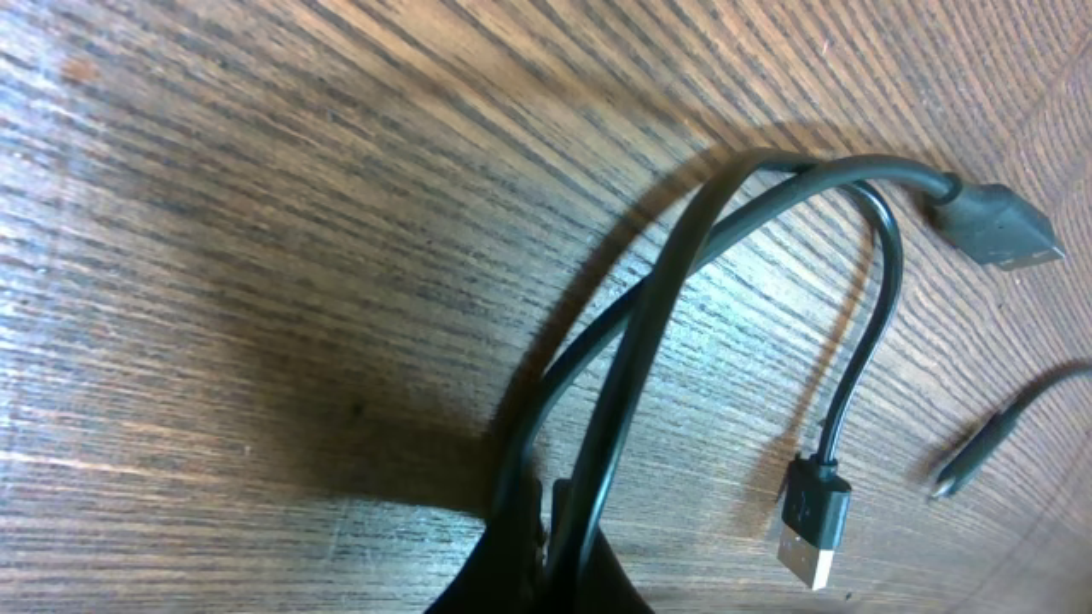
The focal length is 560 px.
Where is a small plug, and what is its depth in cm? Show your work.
Location: (816, 492)
Endpoints: (784, 520), (841, 528)
Apparent size = sqrt((841 - 784)**2 + (528 - 520)**2) = 58 px
True size ~ 1.4 cm
Distance from the camera = focal length * true size / apparent size = 560 * 1.4 / 58 = 13.5 cm
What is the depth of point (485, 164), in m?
0.07
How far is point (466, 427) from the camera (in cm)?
8.7
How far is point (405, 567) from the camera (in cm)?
9.4
